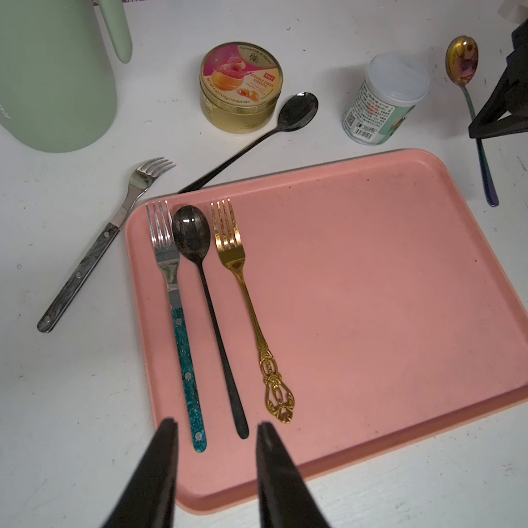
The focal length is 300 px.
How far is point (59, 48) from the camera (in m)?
0.25
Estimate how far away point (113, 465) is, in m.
0.25
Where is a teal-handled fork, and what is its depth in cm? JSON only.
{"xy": [167, 254], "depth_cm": 30.2}
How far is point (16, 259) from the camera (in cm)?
30.3
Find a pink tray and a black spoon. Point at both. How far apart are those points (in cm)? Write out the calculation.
Pink tray: at (405, 341), depth ≈ 29.8 cm
Black spoon: at (191, 228), depth ≈ 30.3 cm
Difference across the image ≈ 23.8 cm
Depth difference = 30.3 - 29.8 = 0.5 cm
Straight-line distance = √(difference across the image² + depth difference²) = √(23.8² + 0.5²) = 23.8 cm
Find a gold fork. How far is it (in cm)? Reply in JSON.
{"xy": [230, 247], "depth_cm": 31.5}
